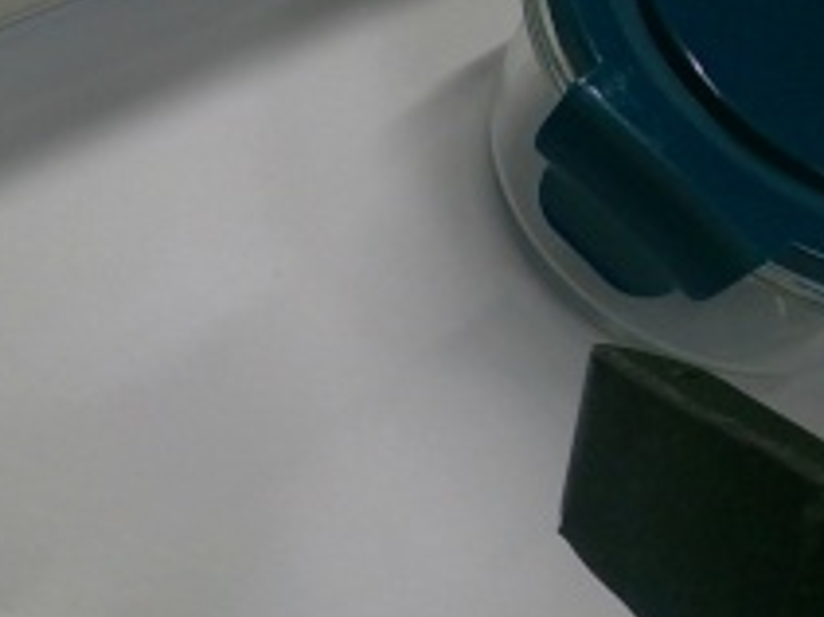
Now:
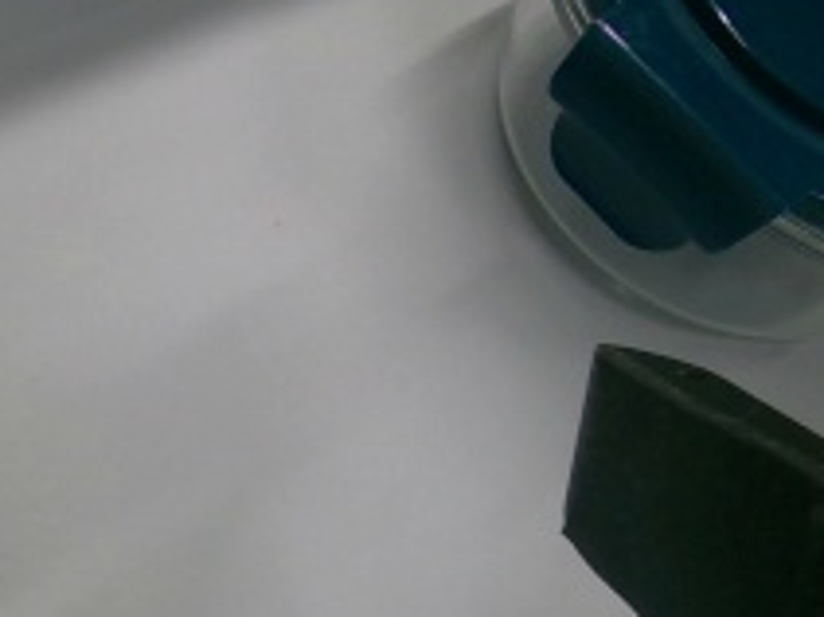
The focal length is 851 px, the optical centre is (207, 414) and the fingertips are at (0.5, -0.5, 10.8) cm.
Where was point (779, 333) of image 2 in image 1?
[770, 369]
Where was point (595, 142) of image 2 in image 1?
[582, 195]
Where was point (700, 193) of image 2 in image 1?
[685, 244]
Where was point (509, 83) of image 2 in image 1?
[500, 131]
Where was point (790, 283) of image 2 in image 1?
[777, 322]
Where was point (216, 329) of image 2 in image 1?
[218, 365]
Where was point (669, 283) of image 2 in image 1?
[660, 321]
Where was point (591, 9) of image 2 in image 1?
[573, 67]
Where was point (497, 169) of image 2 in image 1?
[492, 213]
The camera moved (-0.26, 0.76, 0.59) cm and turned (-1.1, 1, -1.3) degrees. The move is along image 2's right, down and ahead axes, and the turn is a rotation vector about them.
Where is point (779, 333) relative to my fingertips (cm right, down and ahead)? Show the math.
Same point in image 1: (770, 369)
Lens distortion: small
With the camera's turn undone = (770, 369) rotated by (1.1, -1, 1.3) degrees = (751, 366)
Disparity in y = 366 - 333 = 33 px
Pixels from centre = 366 - 414 = -48 px
Depth = (focal length × move down - pixels from centre × move ahead) / disparity = (851 × 0.76 - (-48) × 0.59) / 33 = (646.76 - (-28.32)) / 33 = 675.08 / 33 = 20.5 cm
Right of the camera = (x - centre x) × depth / focal length = (779 - 207) × 20.5 / 851 = 13.8 cm
Down from the camera = (y - centre y) × depth / focal length = (333 - 414) × 20.5 / 851 = -2.0 cm
Offset = (right, down, depth) - fingertips = (13.8, -2.0, 20.5) - (0.5, -0.5, 10.8) = (13.3, -1.5, 9.7) cm
Between the fingers? no
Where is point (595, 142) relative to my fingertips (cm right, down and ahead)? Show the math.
Same point in image 1: (582, 195)
Lens distortion: small
With the camera's turn undone = (582, 195) rotated by (1.1, -1, 1.3) degrees = (571, 188)
Disparity in y = 188 - 142 = 46 px
Pixels from centre = 188 - 414 = -226 px
Depth = (focal length × move down - pixels from centre × move ahead) / disparity = (851 × 0.76 - (-226) × 0.59) / 46 = (646.76 - (-133.34)) / 46 = 780.1 / 46 = 17.0 cm
Right of the camera = (x - centre x) × depth / focal length = (595 - 207) × 17.0 / 851 = 7.8 cm
Down from the camera = (y - centre y) × depth / focal length = (142 - 414) × 17.0 / 851 = -5.4 cm
Offset = (right, down, depth) - fingertips = (7.8, -5.4, 17.0) - (0.5, -0.5, 10.8) = (7.3, -4.9, 6.2) cm
Between the fingers? no
